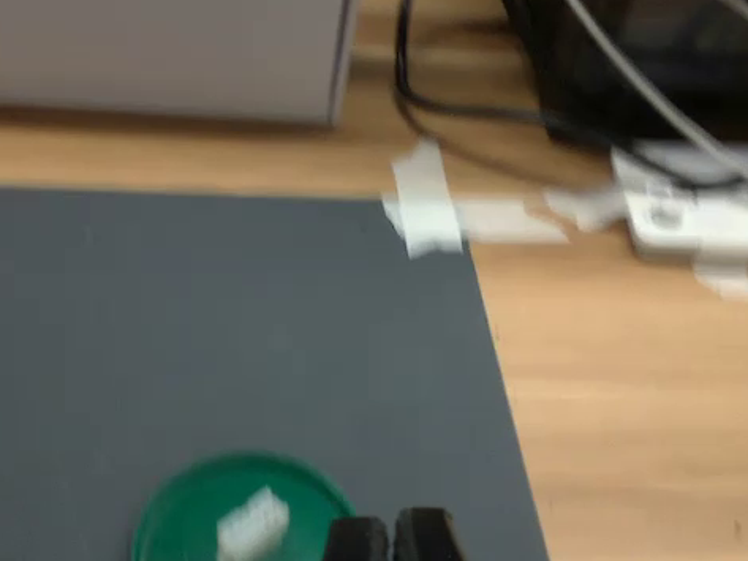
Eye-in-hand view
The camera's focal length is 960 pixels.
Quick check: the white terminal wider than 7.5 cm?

nope

